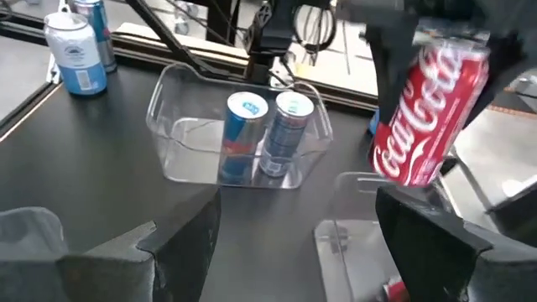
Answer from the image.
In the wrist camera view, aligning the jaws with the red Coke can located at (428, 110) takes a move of 110 mm to the right and 12 mm up.
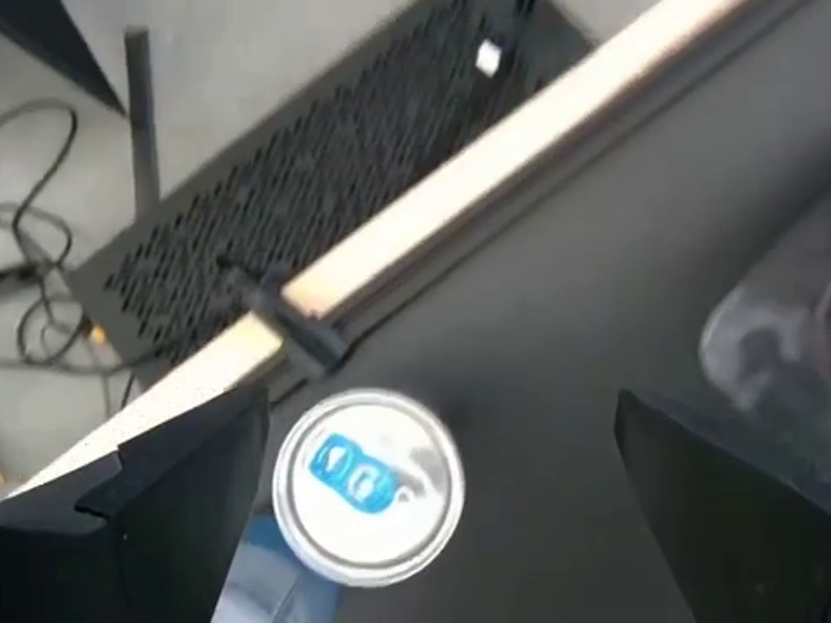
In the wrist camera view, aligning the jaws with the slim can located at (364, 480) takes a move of 19 mm to the left and 38 mm down.
